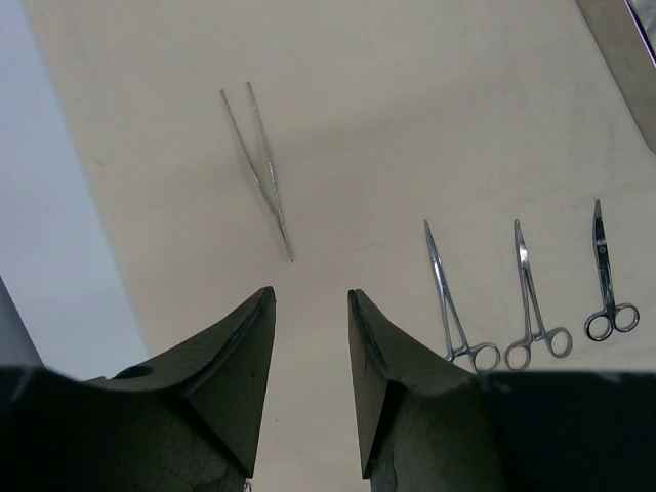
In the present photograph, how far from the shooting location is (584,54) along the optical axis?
12.55 inches

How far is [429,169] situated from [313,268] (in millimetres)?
123

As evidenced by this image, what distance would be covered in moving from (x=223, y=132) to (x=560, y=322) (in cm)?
33.6

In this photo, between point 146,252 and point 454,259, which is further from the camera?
point 454,259

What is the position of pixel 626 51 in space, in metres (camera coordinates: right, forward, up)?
(0.227, 0.300, 0.150)

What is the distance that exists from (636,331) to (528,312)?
0.115 m

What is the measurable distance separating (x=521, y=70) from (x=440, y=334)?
227 millimetres

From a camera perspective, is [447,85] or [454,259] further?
[454,259]

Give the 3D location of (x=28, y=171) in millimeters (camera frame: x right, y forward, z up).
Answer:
(-219, 293, 58)

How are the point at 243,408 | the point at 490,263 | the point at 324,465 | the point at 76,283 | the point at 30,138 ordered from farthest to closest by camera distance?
the point at 324,465, the point at 490,263, the point at 76,283, the point at 30,138, the point at 243,408

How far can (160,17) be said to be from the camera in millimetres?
281

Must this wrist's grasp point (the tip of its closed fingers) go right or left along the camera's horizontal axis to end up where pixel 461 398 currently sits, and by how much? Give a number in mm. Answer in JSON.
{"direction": "right", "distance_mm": 17}

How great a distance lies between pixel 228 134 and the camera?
0.993 feet

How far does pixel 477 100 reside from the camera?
12.49 inches

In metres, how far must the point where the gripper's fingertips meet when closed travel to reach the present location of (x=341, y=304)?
0.193

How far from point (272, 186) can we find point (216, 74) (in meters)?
0.090

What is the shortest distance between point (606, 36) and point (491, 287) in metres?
0.215

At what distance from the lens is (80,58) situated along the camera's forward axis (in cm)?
28.1

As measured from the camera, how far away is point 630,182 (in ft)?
1.134

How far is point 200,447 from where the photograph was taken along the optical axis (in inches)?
2.50

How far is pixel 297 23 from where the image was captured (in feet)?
0.957

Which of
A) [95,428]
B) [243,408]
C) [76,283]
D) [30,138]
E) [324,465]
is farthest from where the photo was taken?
[324,465]

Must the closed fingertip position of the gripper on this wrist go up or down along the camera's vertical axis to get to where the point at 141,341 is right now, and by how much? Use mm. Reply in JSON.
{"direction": "down", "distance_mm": 57}

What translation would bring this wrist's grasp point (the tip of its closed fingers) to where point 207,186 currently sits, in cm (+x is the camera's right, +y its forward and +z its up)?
(-8.6, 15.9, 6.7)

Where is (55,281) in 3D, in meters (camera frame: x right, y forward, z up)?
(-0.211, 0.311, -0.024)

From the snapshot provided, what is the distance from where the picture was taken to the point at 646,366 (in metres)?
0.386
